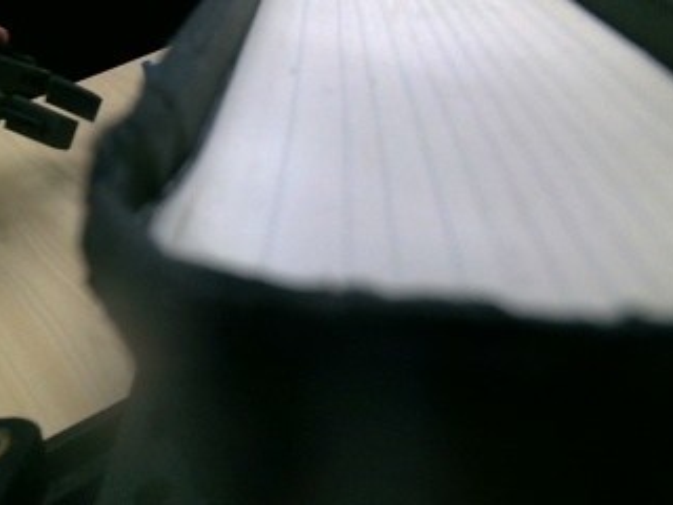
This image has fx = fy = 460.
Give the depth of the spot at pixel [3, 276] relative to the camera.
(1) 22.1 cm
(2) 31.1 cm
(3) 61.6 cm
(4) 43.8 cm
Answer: (2)
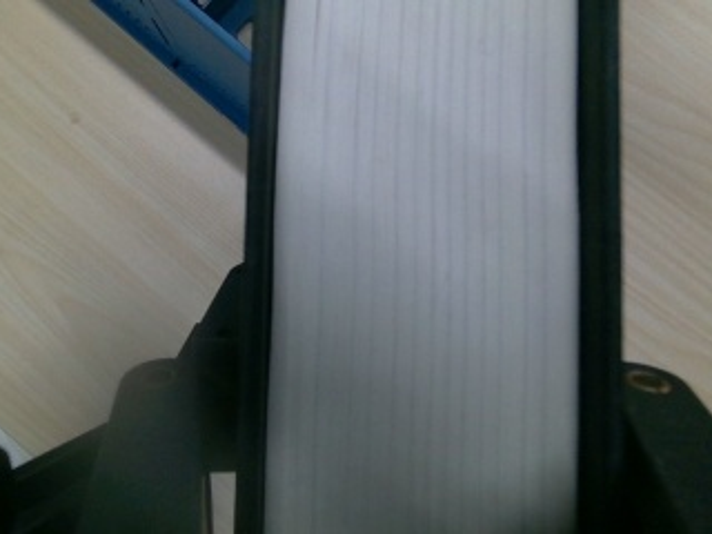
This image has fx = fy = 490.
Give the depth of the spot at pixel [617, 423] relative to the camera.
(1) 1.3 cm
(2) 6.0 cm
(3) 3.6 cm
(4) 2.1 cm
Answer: (2)
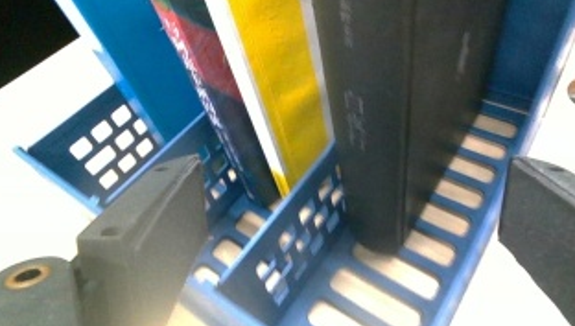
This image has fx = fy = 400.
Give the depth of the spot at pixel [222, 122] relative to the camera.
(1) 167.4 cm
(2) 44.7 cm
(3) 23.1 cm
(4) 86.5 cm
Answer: (3)
